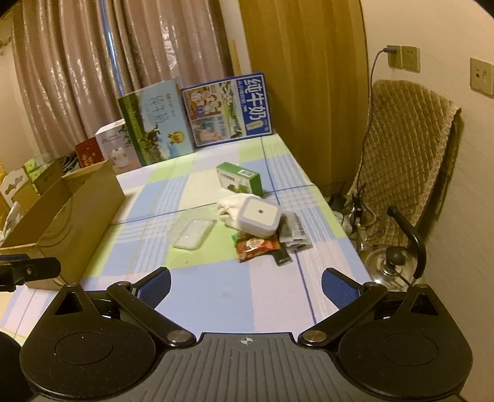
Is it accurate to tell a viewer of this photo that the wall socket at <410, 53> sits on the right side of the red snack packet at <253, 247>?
Yes.
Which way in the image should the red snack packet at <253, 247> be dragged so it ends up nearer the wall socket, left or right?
Right.
